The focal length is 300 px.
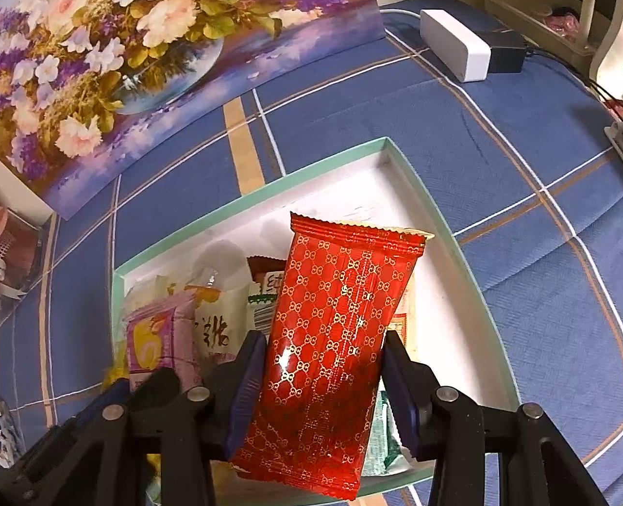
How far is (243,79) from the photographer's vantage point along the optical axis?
32.6 centimetres

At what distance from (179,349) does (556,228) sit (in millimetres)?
278

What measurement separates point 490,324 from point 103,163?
0.492 metres

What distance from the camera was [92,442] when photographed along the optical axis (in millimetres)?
47

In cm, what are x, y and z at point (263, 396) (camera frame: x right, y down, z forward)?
(-1.9, 5.5, 10.5)

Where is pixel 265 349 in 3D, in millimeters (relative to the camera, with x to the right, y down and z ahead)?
(-18, 37, 111)

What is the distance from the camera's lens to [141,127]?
332 mm

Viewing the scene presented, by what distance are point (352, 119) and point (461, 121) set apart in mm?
106

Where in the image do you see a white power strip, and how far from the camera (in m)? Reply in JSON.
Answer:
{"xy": [454, 42], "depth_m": 0.226}

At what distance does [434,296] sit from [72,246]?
49.9 cm

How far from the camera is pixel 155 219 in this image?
30.6 centimetres

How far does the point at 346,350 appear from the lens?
106mm

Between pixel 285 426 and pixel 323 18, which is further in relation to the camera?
pixel 323 18

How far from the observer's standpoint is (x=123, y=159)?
35.9cm

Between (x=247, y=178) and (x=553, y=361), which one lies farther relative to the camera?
(x=247, y=178)

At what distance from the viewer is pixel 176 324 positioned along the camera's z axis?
0.516 ft

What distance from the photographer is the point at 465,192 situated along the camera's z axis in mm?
210

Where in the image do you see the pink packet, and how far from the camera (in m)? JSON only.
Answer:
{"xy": [157, 334], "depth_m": 0.152}

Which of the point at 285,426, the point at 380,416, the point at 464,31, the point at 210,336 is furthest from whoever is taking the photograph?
the point at 464,31
